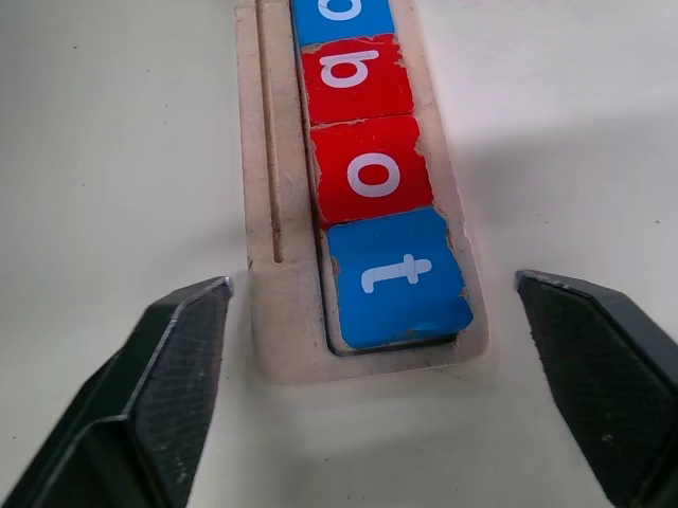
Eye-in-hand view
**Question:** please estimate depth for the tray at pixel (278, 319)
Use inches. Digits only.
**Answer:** 4

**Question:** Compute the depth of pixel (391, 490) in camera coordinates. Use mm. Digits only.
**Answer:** 93

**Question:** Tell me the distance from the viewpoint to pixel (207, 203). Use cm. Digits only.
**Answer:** 12

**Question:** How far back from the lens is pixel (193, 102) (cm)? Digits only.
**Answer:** 13

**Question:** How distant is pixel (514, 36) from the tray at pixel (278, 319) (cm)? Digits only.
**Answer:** 12

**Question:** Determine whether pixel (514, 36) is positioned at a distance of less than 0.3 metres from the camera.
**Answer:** Yes.

